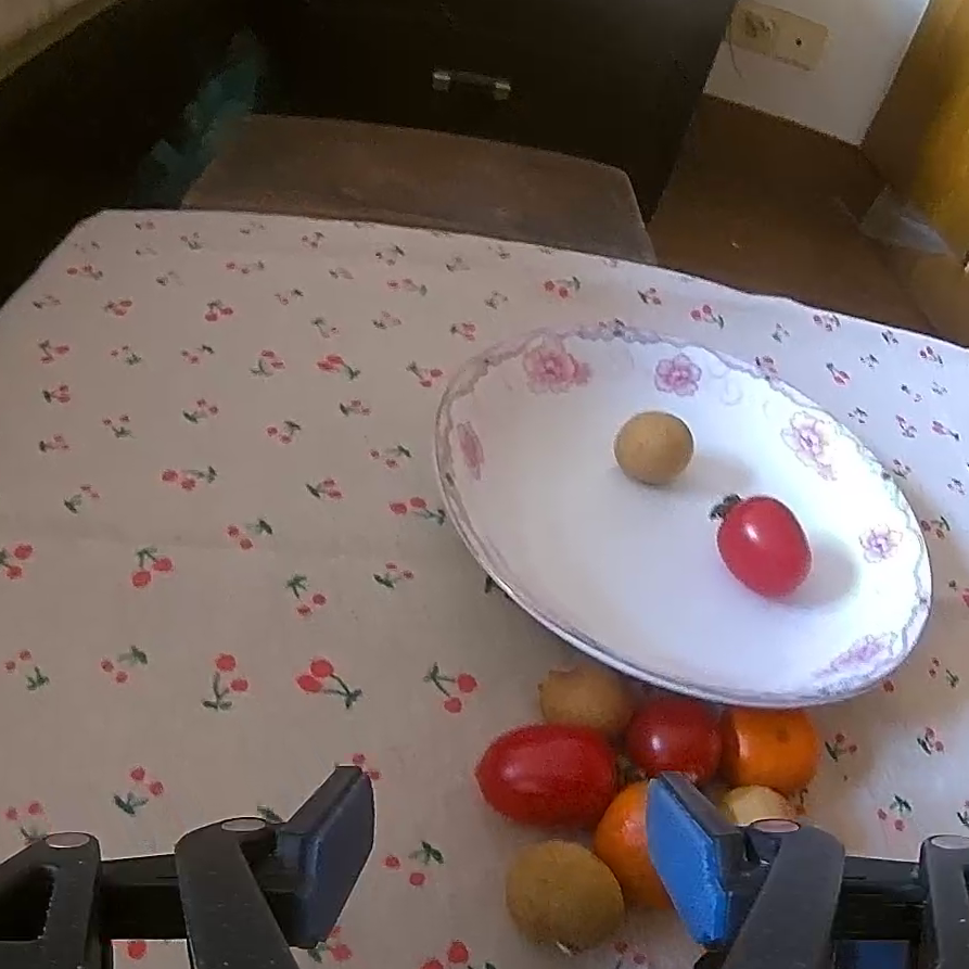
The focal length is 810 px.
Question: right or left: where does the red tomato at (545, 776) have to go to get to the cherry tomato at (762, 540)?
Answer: right

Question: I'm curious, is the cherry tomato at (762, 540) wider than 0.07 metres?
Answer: no

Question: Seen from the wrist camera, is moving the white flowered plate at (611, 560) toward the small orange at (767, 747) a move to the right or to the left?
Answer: right

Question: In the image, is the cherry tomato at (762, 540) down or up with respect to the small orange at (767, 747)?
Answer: up

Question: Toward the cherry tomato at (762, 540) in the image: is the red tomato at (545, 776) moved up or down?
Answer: up

